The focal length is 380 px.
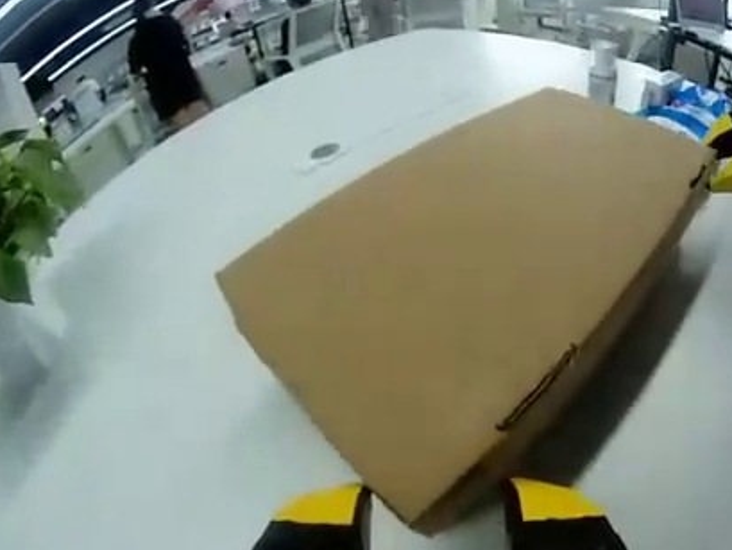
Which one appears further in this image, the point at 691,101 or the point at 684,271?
the point at 691,101

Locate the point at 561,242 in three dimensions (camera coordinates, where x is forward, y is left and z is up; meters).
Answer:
(0.147, -0.083, 0.016)

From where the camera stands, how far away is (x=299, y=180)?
431 mm

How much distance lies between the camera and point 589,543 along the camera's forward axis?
59 millimetres

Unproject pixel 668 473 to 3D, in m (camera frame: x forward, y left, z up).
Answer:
(0.131, -0.156, -0.104)

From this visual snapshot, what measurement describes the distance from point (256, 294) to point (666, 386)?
23.3 centimetres

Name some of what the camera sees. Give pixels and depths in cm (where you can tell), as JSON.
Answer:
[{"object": "box", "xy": [460, 303], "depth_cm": 13.6}, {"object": "table", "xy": [122, 430]}]

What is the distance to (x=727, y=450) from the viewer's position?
0.398 feet

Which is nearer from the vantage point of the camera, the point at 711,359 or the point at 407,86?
the point at 711,359

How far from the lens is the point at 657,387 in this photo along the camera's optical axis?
6.51 inches

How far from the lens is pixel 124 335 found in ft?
1.099

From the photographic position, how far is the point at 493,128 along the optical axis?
0.229 m

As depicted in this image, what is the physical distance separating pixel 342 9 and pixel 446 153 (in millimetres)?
3865

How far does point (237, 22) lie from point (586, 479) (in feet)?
11.559

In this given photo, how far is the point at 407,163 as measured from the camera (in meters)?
0.210

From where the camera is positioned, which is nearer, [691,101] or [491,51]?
[691,101]

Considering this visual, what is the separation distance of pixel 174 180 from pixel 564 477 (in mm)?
669

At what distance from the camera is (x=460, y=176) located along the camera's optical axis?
0.628ft
